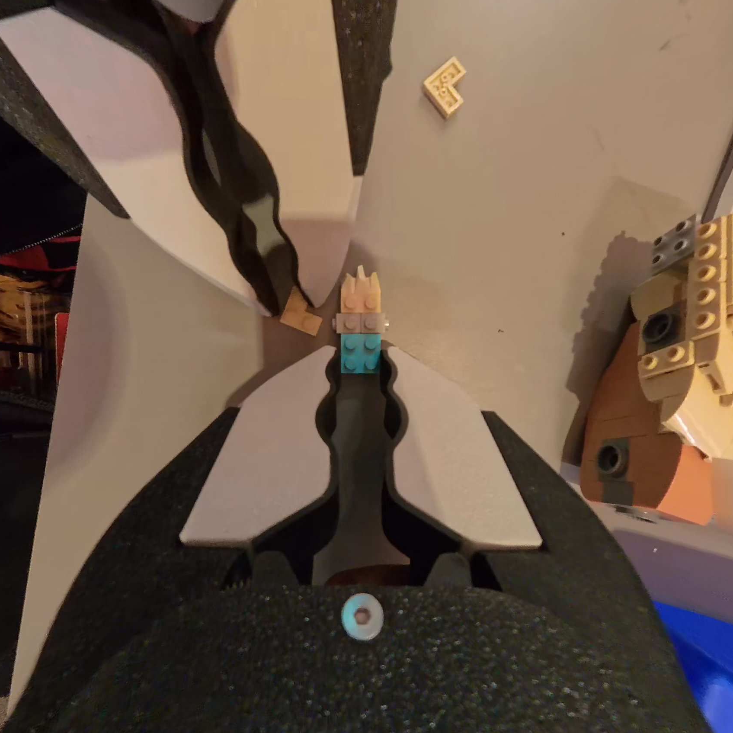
Operator: Who is nearer to the camera, the table at (530, 150) or the brown-and-cream model at (687, 366)?
Robot: That's the brown-and-cream model.
Operator: Tell me how far into the scene pixel (503, 358) sits, measured from the camera. I need it in mm.
Robot: I'd say 151 millimetres.
Operator: i need the depth for the spare corner plate at (444, 88)
I need it in mm.
Robot: The camera is 147 millimetres from the spare corner plate at (444, 88).
Operator: I'd like the distance from the camera to pixel (199, 408). I need it in mm.
Robot: That's 147 millimetres.
Operator: Which is farther away in this picture, pixel (41, 223) or pixel (59, 398)?
Robot: Pixel (41, 223), by depth.
Operator: Estimate how far from the lens pixel (322, 564) is. I need it in mm.
Robot: Estimated at 148 millimetres.
